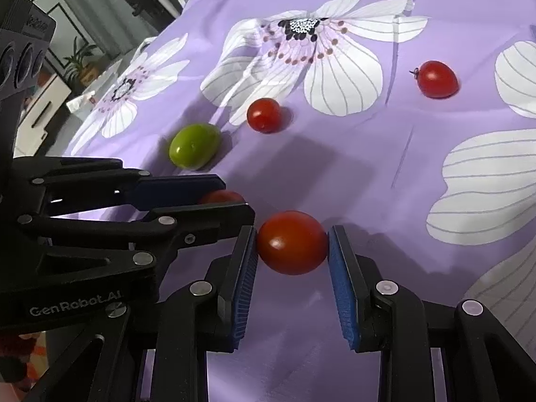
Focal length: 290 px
Input: If the green fruit at column 196, row 143 were moved to exactly where the dark red tomato at column 292, row 243 is, would it look smaller in the photo?
Output: no
Input: If the robot finishes with the green fruit at column 196, row 143 and moves on to the dark red tomato at column 292, row 243, is its sideways motion in the image to the right or left?
Output: right
Input: If the green fruit at column 196, row 143 drifted to the left in the image and the dark red tomato at column 292, row 243 didn't move, would the two get closer horizontally?
Output: no
Input: If the camera may only move in a straight line, which of the dark red tomato at column 292, row 243 or the green fruit at column 196, row 143 is the longer trip to bump?
Output: the green fruit
